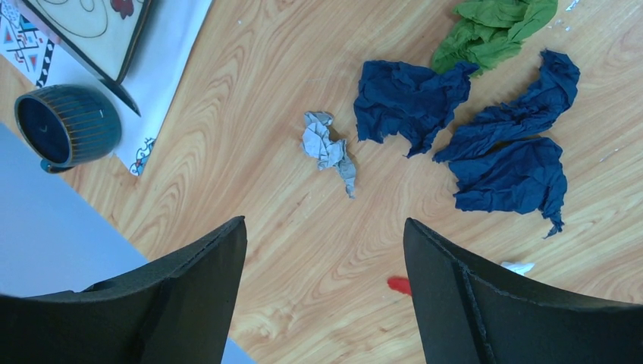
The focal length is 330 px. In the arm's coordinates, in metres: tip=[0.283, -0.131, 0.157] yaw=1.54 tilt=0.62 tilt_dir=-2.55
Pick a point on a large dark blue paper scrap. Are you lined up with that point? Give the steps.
Large dark blue paper scrap: pixel (409, 98)
Going straight down, the gripper lands at: (392, 144)
Error right in the image ≈ 0.012 m
Error up in the image ≈ 0.040 m
Image right, in the arm's axes = (cos(yaw), sin(yaw)) = (cos(1.54), sin(1.54)) = (0.031, 1.000)
Image up, in the arm's axes = (-sin(yaw), cos(yaw)) = (-1.000, 0.031)
Move = error right × image right + error up × image up = 0.012 × (0.031, 1.000) + 0.040 × (-1.000, 0.031) = (-0.040, 0.013) m
Goal = tip + move = (0.283, -0.131) + (-0.040, 0.013) = (0.243, -0.118) m
Length of the move = √((-0.040)² + 0.013²) = 0.042 m
Lined up (within 0.02 m)? 0.042 ≥ 0.02, so no
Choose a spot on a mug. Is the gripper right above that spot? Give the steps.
Mug: pixel (67, 120)
Going straight down, the gripper lands at: (392, 144)
Error right in the image ≈ -0.311 m
Error up in the image ≈ 0.004 m
Image right, in the arm's axes = (cos(yaw), sin(yaw)) = (cos(1.54), sin(1.54)) = (0.031, 1.000)
Image up, in the arm's axes = (-sin(yaw), cos(yaw)) = (-1.000, 0.031)
Move = error right × image right + error up × image up = -0.311 × (0.031, 1.000) + 0.004 × (-1.000, 0.031) = (-0.014, -0.311) m
Goal = tip + move = (0.283, -0.131) + (-0.014, -0.311) = (0.269, -0.442) m
Length of the move = √((-0.014)² + (-0.311)²) = 0.311 m
Lined up (within 0.02 m)? 0.311 ≥ 0.02, so no
